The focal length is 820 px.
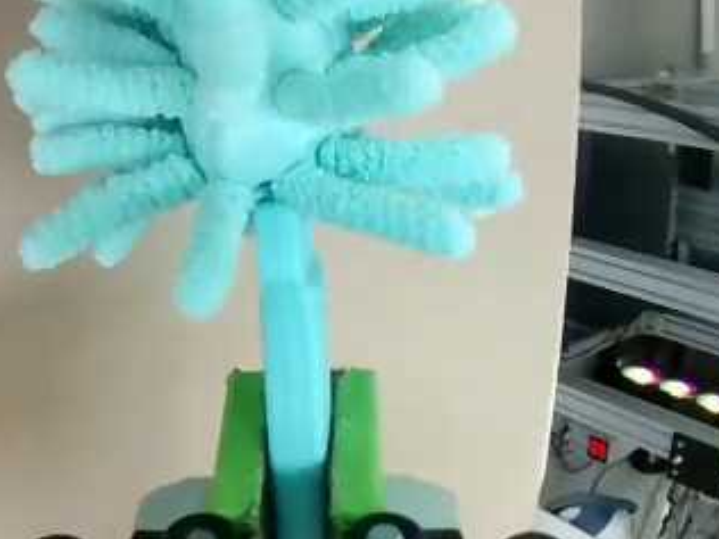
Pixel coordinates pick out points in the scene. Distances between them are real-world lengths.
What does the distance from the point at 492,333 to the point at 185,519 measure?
26.1 cm

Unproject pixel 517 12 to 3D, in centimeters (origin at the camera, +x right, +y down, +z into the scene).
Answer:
(6.4, -10.1, 31.2)

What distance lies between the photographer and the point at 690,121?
4.018 ft

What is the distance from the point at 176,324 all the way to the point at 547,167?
0.590 ft

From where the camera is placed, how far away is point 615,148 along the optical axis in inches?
60.85

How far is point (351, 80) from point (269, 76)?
0.034 ft

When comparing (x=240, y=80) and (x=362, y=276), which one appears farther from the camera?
(x=362, y=276)

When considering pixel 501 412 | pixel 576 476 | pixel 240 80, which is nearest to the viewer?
pixel 240 80

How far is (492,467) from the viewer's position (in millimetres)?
382

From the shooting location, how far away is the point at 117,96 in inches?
4.27

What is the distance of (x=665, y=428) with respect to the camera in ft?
4.512

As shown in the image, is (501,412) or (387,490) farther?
(501,412)

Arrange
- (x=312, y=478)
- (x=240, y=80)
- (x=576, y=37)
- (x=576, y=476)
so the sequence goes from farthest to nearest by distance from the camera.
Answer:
(x=576, y=476) → (x=576, y=37) → (x=312, y=478) → (x=240, y=80)

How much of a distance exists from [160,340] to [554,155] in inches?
7.52

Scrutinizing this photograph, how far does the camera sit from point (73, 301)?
22.4cm

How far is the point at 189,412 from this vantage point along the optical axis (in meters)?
0.261

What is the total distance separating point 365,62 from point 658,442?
4.697 ft

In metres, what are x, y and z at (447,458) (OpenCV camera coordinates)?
(0.039, 0.083, 0.355)

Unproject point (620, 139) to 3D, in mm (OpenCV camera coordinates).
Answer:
(509, -246, 1532)

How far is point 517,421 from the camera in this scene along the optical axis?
0.384 metres

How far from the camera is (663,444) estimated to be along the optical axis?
1.377 meters

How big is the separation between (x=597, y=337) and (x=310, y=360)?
1620 millimetres
